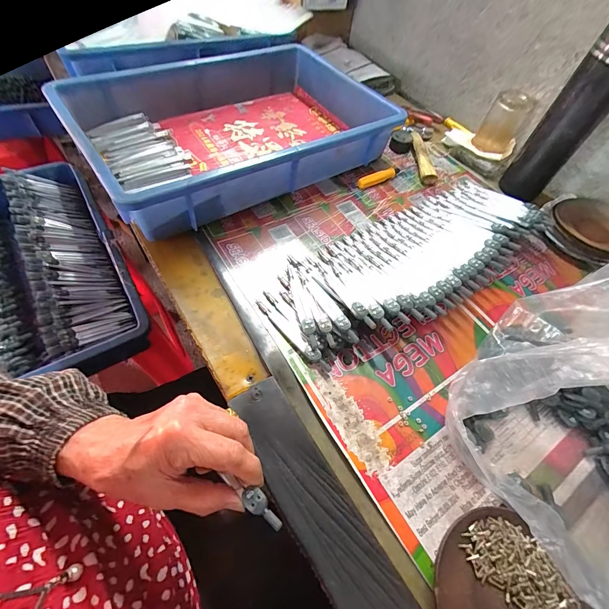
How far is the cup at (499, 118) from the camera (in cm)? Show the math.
Edge pixels: (521, 91), (486, 152)
Real size ≈ 12.0 cm
Size in the image = √((521 − 486)² + (152 − 91)²) = 70 px
Focal length ≈ 310 px
Distance = focal length × real size ÷ size in the image = 310 × 12.0 ÷ 70 = 53.1 cm
